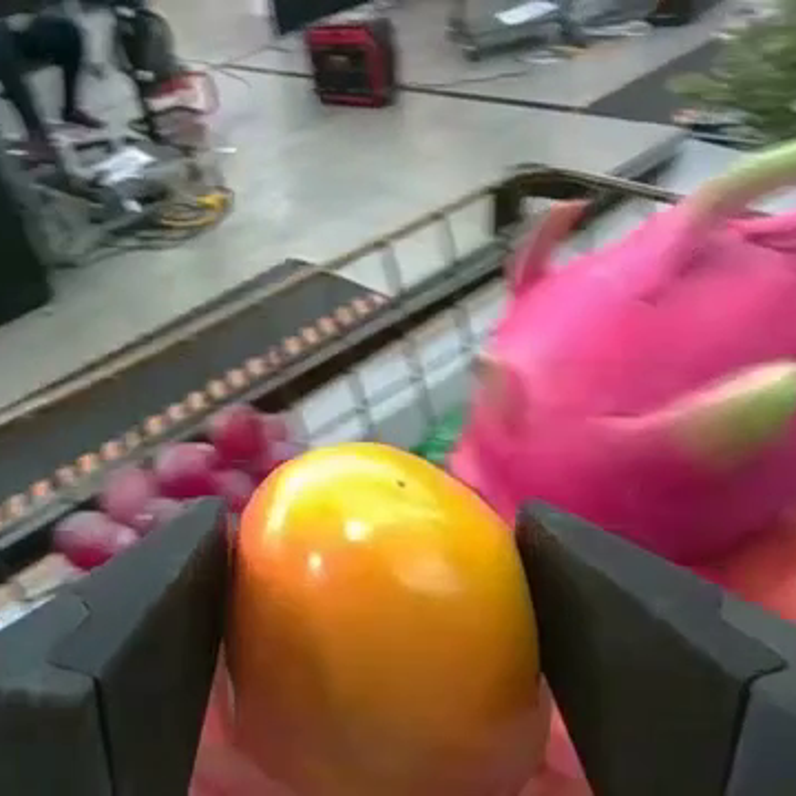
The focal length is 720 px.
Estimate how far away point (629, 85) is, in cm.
303.3
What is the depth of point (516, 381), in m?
0.186
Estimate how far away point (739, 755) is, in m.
0.059
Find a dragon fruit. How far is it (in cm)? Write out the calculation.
Location: (684, 354)
Endpoints: (704, 186), (788, 507)
Apparent span = sqrt((788 - 704)^2 + (507 - 186)^2) = 332 px
Real span: about 8.2 cm
Distance from the camera = focal length * real span / apparent span = 720 * 8.2 / 332 = 17.8 cm
